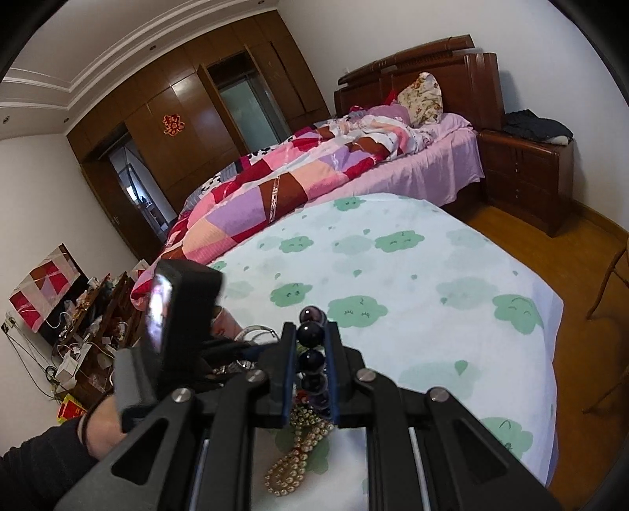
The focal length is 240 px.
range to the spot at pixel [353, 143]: 109.8 cm
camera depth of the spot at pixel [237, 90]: 306.0 cm
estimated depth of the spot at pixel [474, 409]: 12.3 cm
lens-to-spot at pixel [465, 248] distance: 24.6 cm
